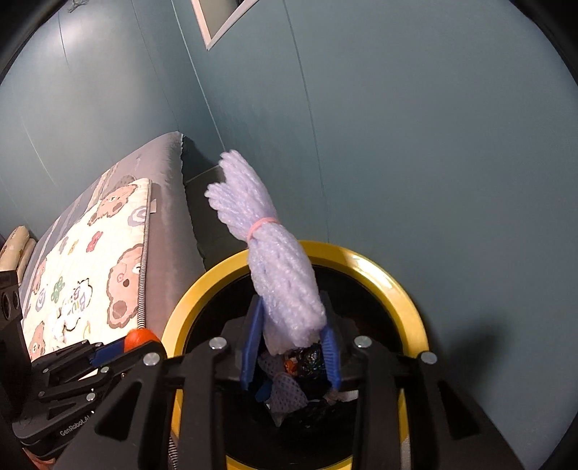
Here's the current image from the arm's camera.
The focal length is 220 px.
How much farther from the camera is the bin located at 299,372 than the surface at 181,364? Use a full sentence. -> In this image, the bin located at 299,372 is behind the surface at 181,364 by roughly 26.2 cm.
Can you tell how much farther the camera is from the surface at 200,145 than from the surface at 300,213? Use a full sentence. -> With the surface at 300,213 set to zero depth, the surface at 200,145 sits at 94.1 cm.
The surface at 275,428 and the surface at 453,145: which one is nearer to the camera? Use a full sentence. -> Weighing the surface at 275,428 against the surface at 453,145 for camera distance, the nearer is the surface at 453,145.
